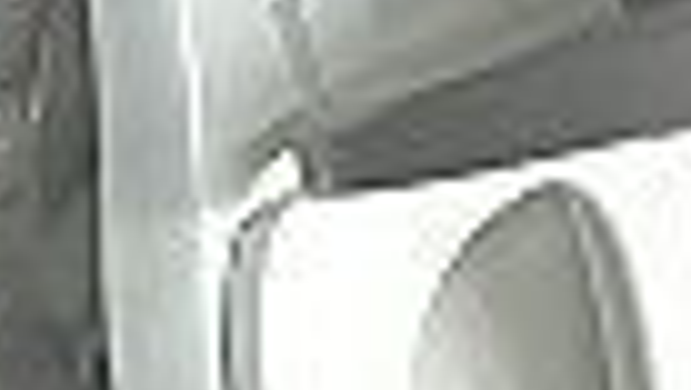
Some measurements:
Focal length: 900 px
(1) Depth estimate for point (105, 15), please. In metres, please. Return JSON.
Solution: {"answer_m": 0.303}
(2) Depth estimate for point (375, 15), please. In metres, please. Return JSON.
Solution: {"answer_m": 0.356}
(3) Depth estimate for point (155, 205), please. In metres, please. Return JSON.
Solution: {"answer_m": 0.297}
